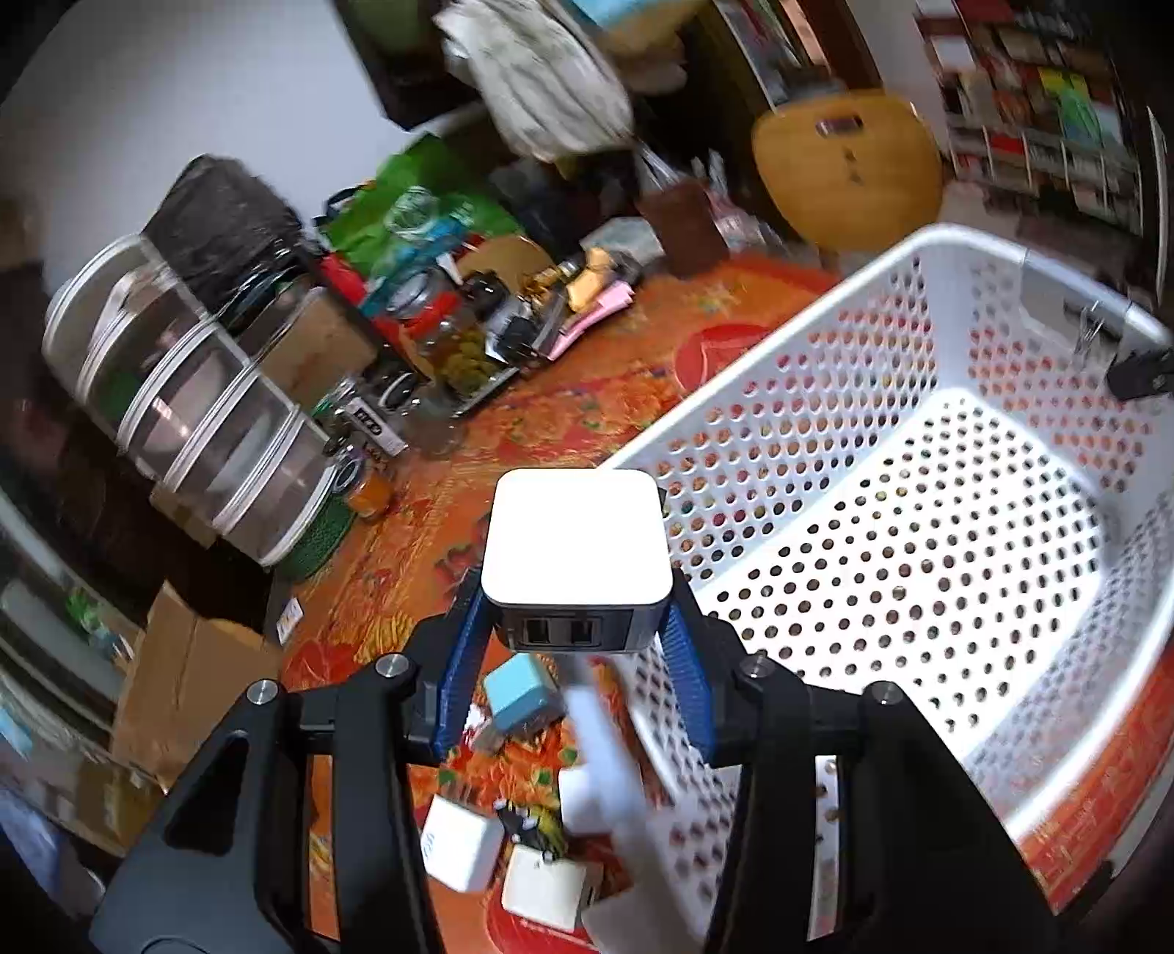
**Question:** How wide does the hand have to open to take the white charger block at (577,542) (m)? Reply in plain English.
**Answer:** Around 0.047 metres, I'd say.

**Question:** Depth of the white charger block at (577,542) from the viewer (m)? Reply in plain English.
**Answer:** About 0.114 metres from the camera.

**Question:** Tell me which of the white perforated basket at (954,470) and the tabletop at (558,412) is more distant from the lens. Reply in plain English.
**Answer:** My answer is the tabletop.

